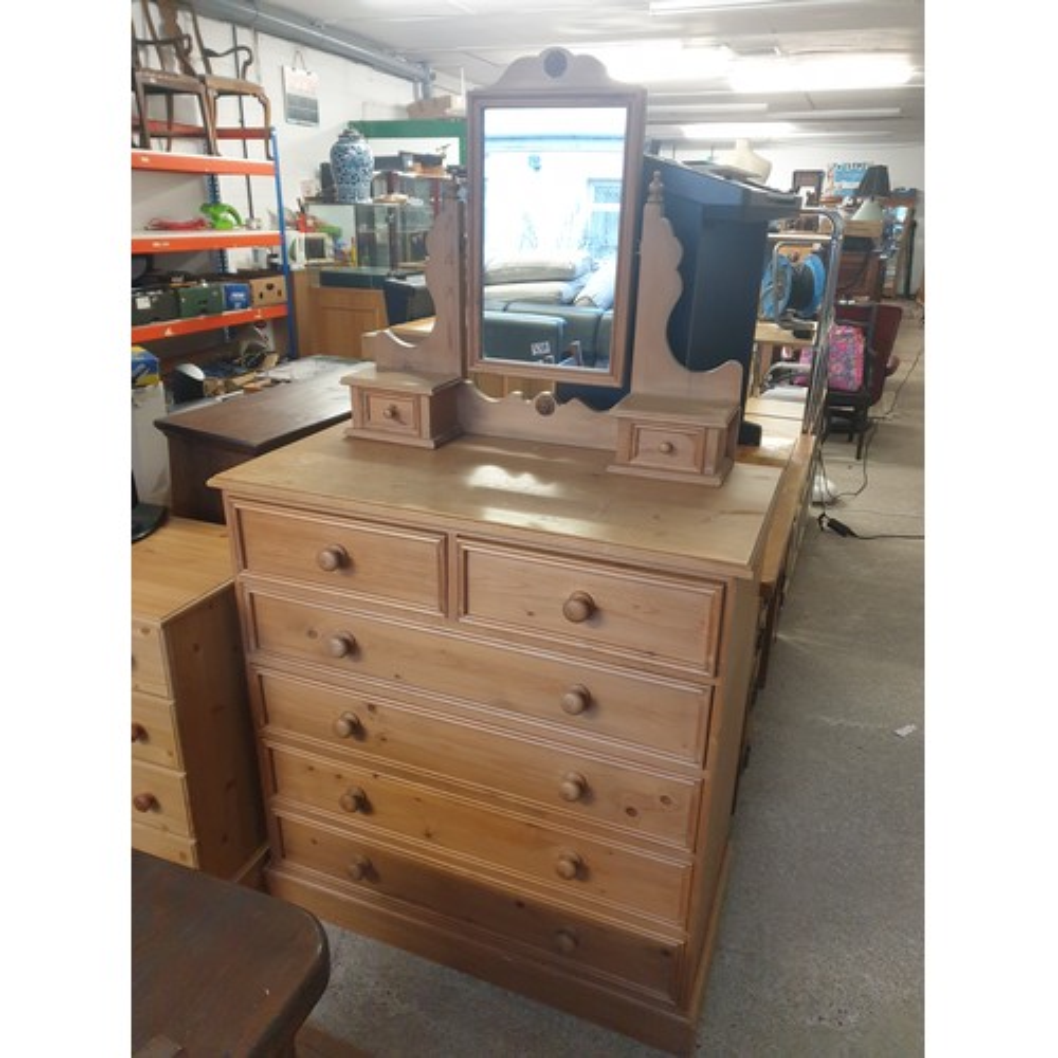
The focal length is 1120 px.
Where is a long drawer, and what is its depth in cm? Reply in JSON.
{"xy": [489, 676], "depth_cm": 189.0}
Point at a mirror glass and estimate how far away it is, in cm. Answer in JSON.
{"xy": [551, 223], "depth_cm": 194.1}
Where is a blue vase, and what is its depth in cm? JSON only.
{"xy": [352, 166], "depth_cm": 491.9}
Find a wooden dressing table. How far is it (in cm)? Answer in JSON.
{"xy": [515, 659], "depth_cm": 186.7}
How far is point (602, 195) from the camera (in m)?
1.908
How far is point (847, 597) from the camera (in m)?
3.408
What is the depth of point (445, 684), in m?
1.924
